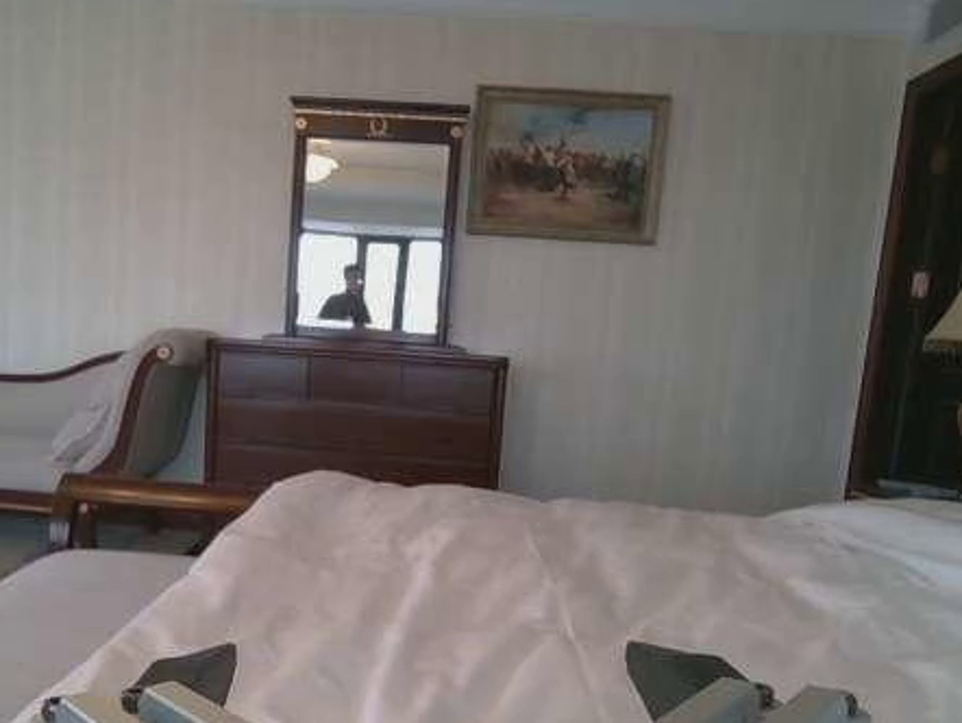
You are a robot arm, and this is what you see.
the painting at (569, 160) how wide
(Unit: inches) Looks like 30.8 in.
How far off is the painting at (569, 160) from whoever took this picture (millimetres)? It's 3590 mm away.
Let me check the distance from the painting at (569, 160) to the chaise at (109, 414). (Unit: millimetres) Close to 2134 mm.
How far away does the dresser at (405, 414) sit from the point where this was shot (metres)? I'd say 3.300 m.
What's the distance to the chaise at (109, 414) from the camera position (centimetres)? Looks like 312.8 cm.
